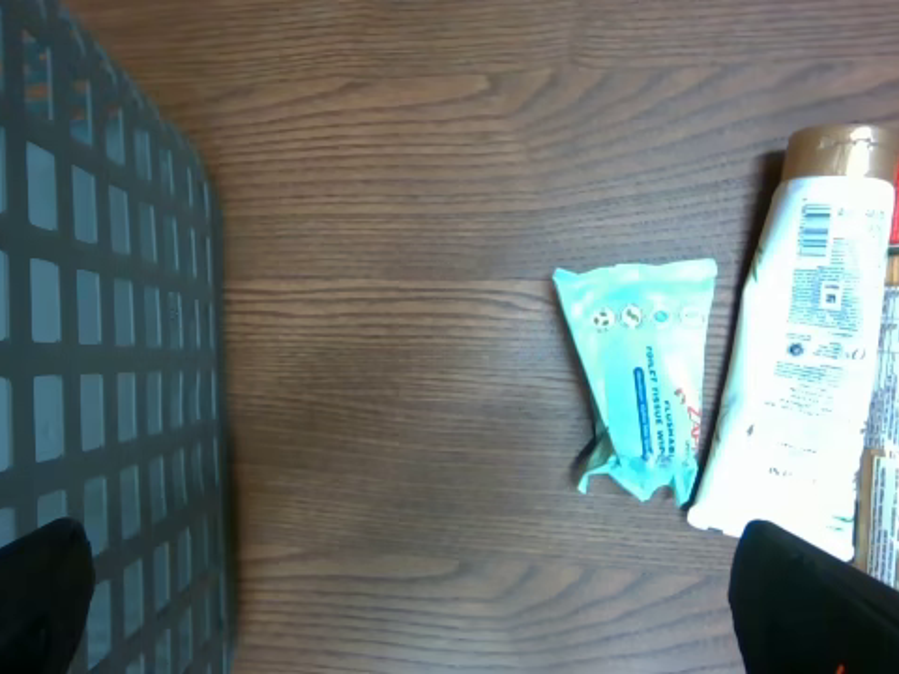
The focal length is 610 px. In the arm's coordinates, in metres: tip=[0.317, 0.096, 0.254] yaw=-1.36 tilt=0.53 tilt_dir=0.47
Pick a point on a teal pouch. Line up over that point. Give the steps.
Teal pouch: at (633, 306)
Going straight down, the gripper lands at: (466, 424)
Error right in the picture: about 0.088 m
Error up in the picture: about 0.065 m
Picture right, in the arm's axes = (cos(yaw), sin(yaw)) = (cos(-1.36), sin(-1.36)) = (0.209, -0.978)
Picture up, in the arm's axes = (-sin(yaw), cos(yaw)) = (0.978, 0.209)
Move = error right * picture right + error up * picture up = 0.088 * (0.209, -0.978) + 0.065 * (0.978, 0.209) = (0.082, -0.072) m
Goal = tip + move = (0.317, 0.096) + (0.082, -0.072) = (0.399, 0.024) m
Length of the move = sqrt(0.082^2 + (-0.072)^2) = 0.109 m
Lined up to begin with (within 0.02 m)? 0.109 >= 0.02, so no
